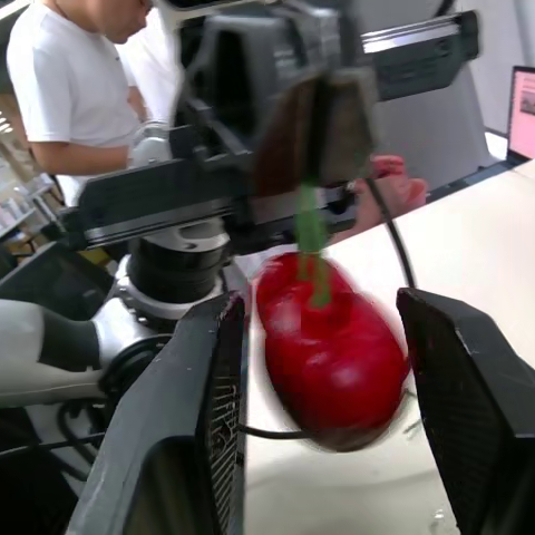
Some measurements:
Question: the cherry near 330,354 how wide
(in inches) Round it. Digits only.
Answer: 1

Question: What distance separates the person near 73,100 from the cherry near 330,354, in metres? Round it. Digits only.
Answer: 1.05

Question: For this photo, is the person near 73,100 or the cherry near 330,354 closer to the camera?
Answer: cherry

